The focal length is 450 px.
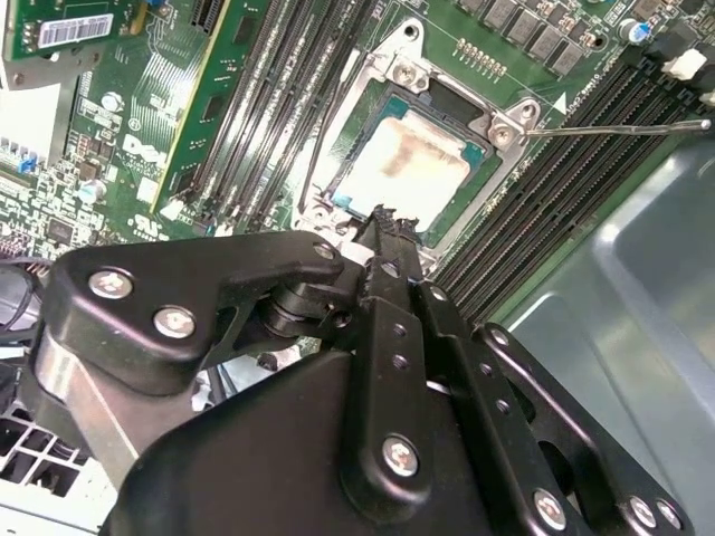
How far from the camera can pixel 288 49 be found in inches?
6.54

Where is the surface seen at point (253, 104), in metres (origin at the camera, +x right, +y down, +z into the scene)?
(-0.041, -0.065, 0.177)

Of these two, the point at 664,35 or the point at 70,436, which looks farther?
the point at 664,35

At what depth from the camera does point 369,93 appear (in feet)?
0.571

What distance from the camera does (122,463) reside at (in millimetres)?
59

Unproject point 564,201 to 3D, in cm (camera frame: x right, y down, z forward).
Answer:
(9.2, -2.8, 19.3)

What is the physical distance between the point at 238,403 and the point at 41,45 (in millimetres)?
113

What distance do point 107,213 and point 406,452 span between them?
0.662ft

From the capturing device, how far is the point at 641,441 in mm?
143

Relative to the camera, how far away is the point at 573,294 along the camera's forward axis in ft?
0.659

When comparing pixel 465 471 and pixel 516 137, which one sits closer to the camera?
pixel 465 471

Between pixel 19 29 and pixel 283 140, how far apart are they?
0.310ft

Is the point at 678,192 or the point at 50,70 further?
the point at 678,192

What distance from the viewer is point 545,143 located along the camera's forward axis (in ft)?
0.597

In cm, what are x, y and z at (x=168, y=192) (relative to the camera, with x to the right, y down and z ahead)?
(-7.3, -2.9, 17.3)

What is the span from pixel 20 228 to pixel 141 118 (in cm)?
9.5

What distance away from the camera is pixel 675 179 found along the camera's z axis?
18.2 centimetres

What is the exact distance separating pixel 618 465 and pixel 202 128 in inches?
6.47

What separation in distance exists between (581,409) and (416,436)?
0.058 metres

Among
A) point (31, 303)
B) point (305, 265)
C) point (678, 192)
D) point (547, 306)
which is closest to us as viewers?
point (305, 265)

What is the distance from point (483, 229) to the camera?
0.664 ft

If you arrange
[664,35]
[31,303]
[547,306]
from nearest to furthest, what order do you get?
[664,35] → [547,306] → [31,303]

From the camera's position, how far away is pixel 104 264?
0.234ft
